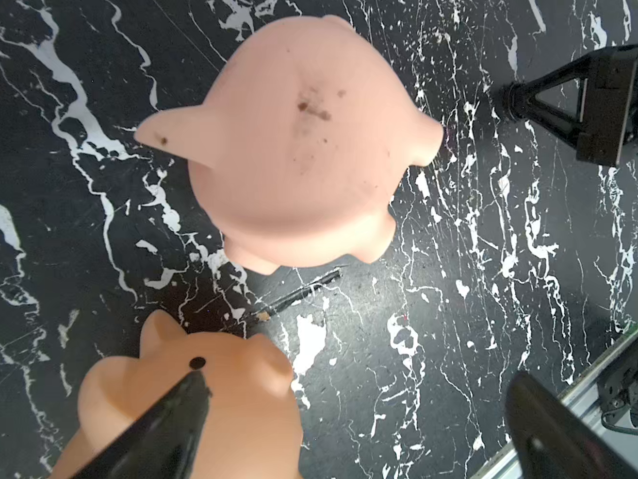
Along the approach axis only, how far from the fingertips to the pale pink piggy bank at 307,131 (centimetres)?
6.2
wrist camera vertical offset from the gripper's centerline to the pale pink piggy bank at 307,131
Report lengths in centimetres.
up by 5.5
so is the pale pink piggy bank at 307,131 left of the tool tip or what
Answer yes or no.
yes
